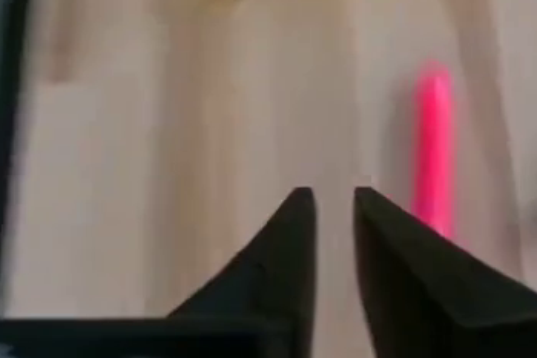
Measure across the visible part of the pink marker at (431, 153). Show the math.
Physical size: about 1.2 cm
Edge pixels: (416, 153), (454, 153)
Apparent size = 454 - 416 = 38 px
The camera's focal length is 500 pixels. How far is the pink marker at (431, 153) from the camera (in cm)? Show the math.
Distance = focal length * physical size / apparent size = 500 * 1.2 / 38 = 15.8 cm
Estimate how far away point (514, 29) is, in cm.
16.5
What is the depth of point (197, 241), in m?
0.18
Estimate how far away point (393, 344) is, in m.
0.08
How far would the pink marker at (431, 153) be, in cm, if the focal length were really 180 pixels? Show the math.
Distance = focal length * physical size / apparent size = 180 * 1.2 / 38 = 5.7 cm
